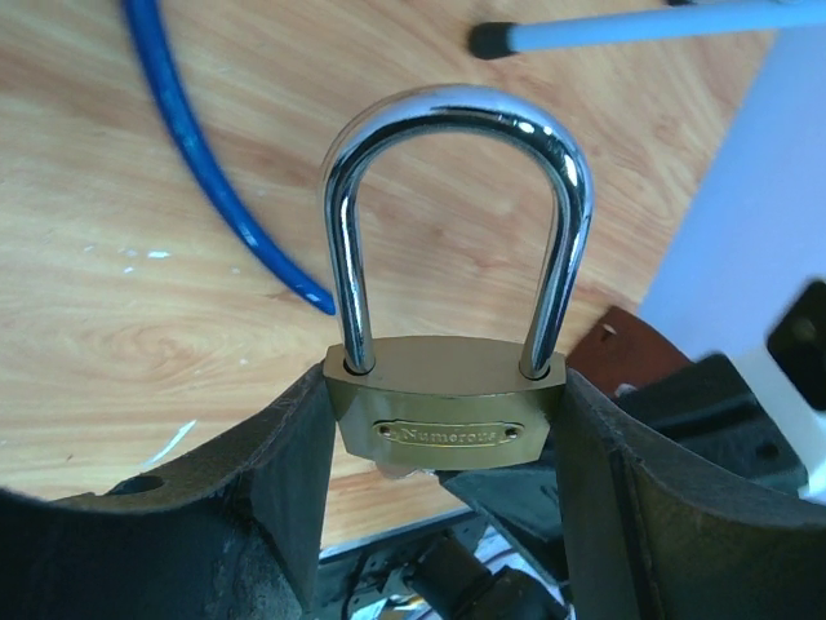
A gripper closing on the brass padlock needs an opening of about 2 inches.
